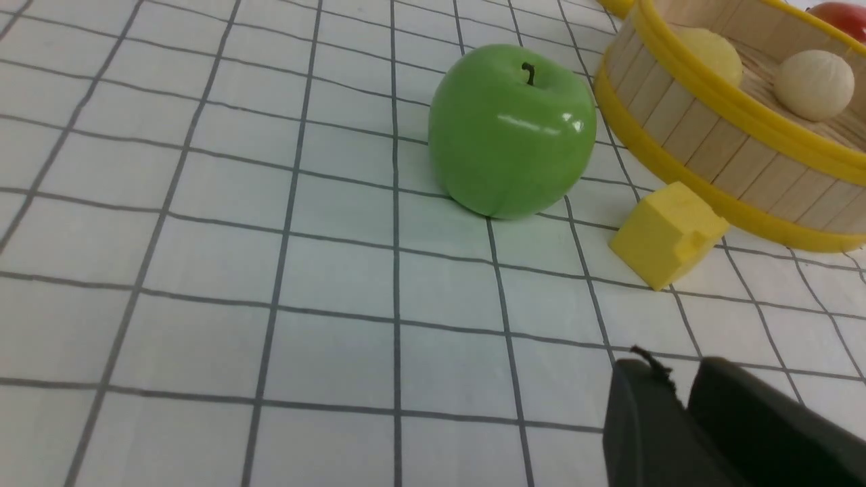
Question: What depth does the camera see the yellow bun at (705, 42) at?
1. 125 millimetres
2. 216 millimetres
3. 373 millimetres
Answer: 3. 373 millimetres

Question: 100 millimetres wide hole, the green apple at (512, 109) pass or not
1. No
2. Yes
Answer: 2. Yes

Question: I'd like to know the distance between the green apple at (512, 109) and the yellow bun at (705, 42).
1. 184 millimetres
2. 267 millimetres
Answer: 1. 184 millimetres

